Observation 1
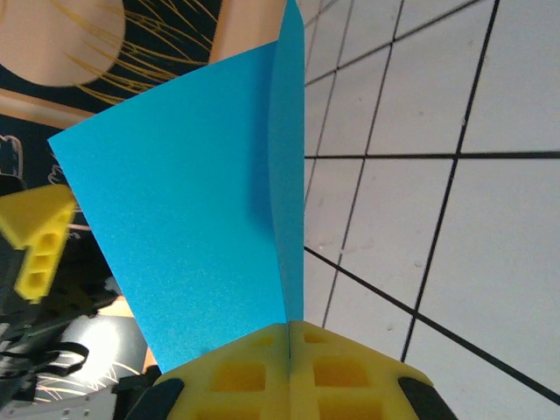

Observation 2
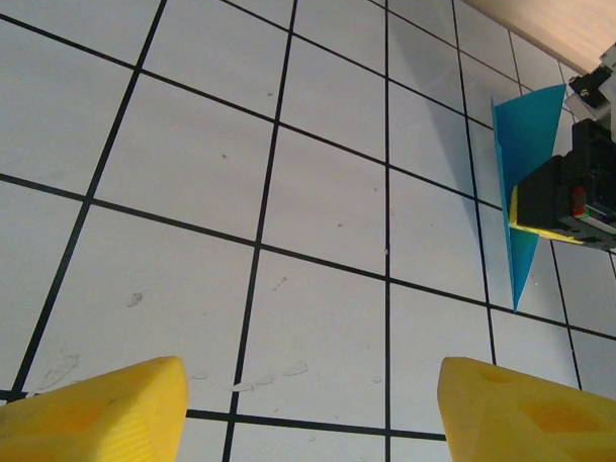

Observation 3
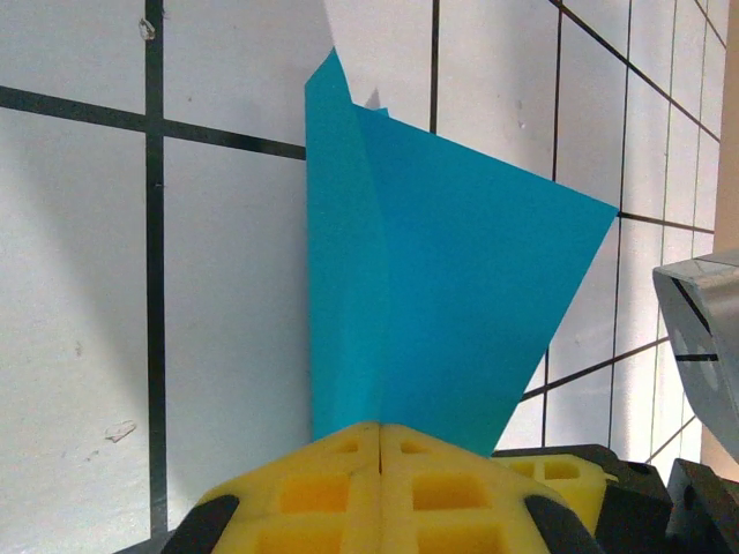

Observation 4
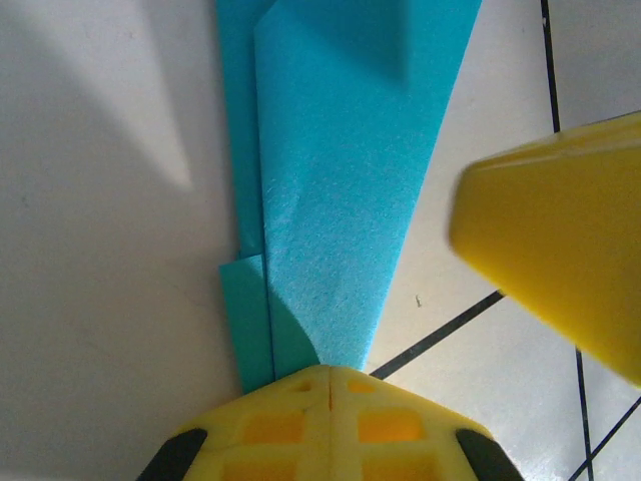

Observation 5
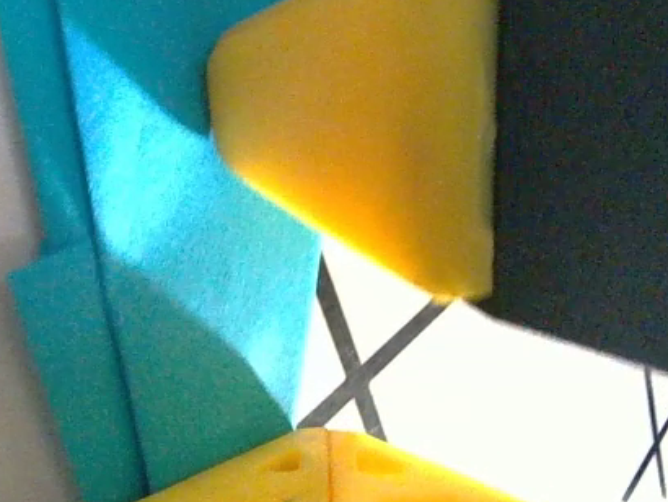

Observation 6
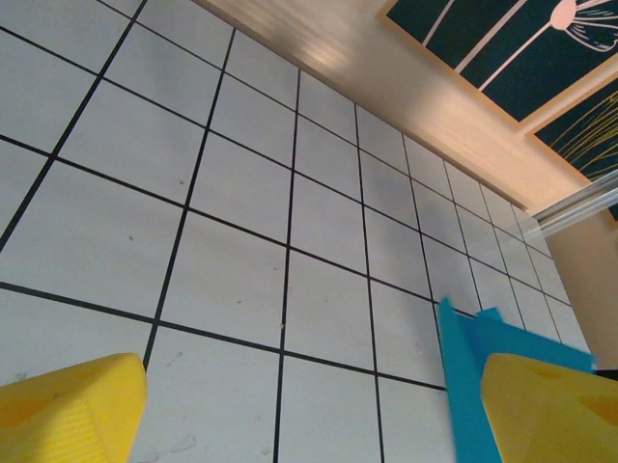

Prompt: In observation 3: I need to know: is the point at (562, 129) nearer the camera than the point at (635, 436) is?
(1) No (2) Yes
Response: 2

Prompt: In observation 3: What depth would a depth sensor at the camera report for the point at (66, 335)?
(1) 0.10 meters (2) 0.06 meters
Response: 1

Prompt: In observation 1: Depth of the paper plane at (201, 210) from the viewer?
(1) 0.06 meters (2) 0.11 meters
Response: 2

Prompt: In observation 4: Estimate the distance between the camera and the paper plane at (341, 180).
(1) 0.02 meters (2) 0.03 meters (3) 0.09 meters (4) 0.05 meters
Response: 3

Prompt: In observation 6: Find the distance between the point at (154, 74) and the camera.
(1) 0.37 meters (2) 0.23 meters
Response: 1

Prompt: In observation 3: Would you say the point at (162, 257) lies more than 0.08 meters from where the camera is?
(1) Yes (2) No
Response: 1

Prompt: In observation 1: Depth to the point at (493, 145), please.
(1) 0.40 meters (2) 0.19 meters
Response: 2

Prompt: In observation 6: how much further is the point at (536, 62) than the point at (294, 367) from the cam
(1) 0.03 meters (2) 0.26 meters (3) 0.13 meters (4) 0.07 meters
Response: 2

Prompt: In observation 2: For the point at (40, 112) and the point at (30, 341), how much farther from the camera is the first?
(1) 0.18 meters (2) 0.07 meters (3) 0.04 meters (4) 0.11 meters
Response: 3

